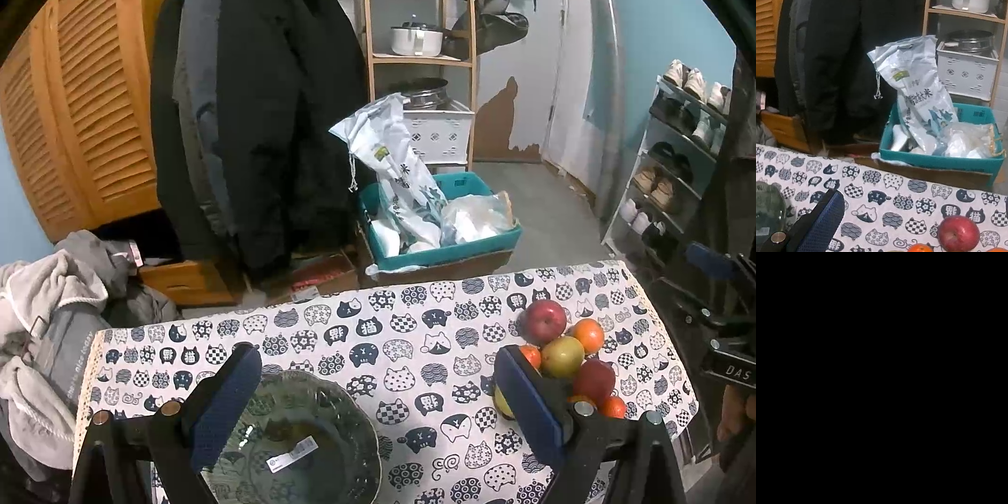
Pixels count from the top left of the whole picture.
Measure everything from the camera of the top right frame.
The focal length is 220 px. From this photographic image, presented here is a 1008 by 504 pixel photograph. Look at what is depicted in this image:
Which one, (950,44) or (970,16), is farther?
(950,44)

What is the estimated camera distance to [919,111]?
61.7cm

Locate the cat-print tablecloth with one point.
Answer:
(900,199)

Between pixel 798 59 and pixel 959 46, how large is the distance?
1.980ft

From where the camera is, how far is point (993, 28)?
0.843 metres

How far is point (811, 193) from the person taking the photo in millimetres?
450

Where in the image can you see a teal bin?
(946, 149)

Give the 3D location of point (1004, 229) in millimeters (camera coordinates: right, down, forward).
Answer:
(233, 205, 343)

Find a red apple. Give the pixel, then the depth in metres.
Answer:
[958,233], 0.309 metres

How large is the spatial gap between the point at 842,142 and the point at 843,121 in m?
0.188

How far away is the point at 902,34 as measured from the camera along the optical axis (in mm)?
680

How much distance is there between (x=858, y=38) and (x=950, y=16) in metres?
0.523

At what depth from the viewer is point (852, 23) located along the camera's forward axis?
0.600 metres

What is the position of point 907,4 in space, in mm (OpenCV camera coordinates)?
(69, -420, 668)

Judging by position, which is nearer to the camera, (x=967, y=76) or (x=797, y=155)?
(x=797, y=155)

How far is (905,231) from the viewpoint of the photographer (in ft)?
1.258

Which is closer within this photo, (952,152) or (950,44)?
(952,152)

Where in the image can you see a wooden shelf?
(967,14)

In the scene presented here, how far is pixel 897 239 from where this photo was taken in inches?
14.51

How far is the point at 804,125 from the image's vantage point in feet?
3.278

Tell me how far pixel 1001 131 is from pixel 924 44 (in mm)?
842
